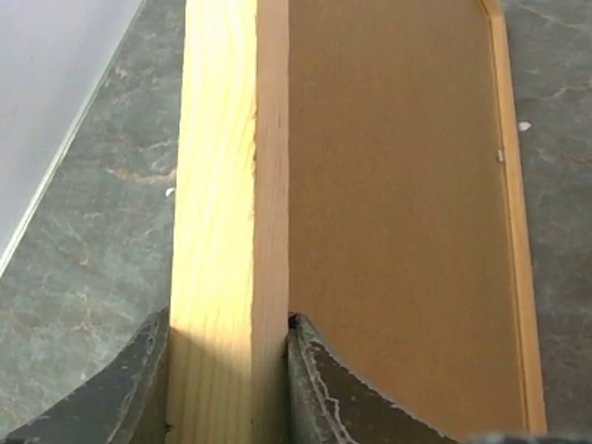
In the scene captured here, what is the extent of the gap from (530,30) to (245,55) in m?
0.404

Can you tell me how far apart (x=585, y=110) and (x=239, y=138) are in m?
0.381

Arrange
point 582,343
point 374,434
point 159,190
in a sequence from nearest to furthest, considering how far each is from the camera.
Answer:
point 374,434 < point 582,343 < point 159,190

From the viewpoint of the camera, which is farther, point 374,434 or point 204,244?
point 204,244

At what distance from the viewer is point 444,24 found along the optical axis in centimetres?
34.0

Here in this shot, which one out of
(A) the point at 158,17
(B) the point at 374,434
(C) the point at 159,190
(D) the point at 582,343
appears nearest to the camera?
(B) the point at 374,434

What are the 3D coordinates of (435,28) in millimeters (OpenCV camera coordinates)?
(66, -92, 320)

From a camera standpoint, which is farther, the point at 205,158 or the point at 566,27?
the point at 566,27

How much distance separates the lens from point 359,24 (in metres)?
0.221

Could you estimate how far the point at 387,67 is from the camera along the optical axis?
242mm

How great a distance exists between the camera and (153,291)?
1.953 feet

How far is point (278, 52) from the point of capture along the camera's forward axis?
0.460 feet

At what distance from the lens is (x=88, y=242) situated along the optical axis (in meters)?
0.661

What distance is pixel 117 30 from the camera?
0.760m

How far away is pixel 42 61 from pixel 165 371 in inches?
28.70

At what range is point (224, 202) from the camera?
124 mm

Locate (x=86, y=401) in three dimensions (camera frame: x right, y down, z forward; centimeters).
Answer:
(-3.0, 2.6, 8.8)

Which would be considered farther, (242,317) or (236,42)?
(236,42)

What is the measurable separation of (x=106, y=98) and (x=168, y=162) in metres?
0.145

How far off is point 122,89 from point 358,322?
592mm

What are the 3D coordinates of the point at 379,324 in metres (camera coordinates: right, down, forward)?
(0.024, 0.031, 0.193)

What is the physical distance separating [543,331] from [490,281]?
4.23 inches

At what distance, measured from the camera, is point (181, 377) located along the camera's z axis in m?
0.116
